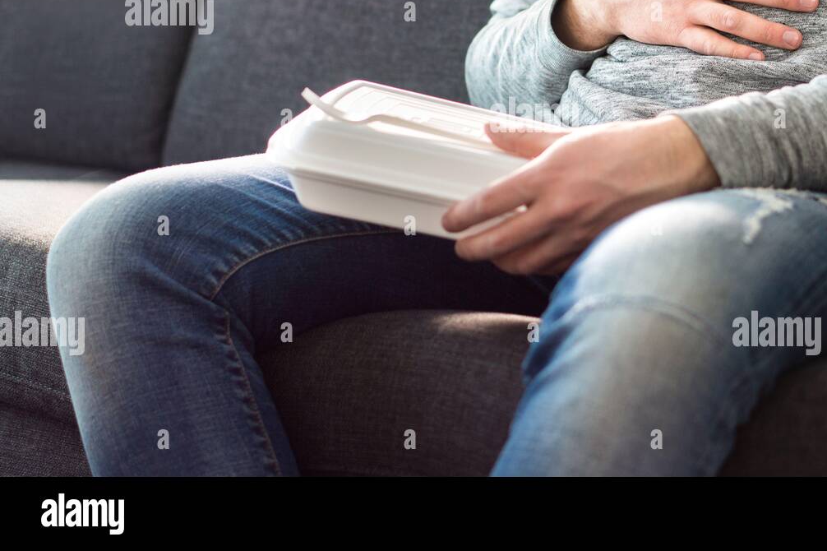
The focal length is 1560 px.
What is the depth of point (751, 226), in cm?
92.5
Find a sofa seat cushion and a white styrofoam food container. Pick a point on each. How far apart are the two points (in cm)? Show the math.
Sofa seat cushion: pixel (484, 386), depth: about 104.9 cm
White styrofoam food container: pixel (391, 155), depth: about 102.2 cm
Offset across the image: about 16.7 cm
Depth offset = 104.9 - 102.2 = 2.7 cm
Total distance = sqrt(offset across the image^2 + depth offset^2) = sqrt(16.7^2 + 2.7^2) = 16.9 cm
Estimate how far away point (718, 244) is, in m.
0.904
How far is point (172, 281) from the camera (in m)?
1.051
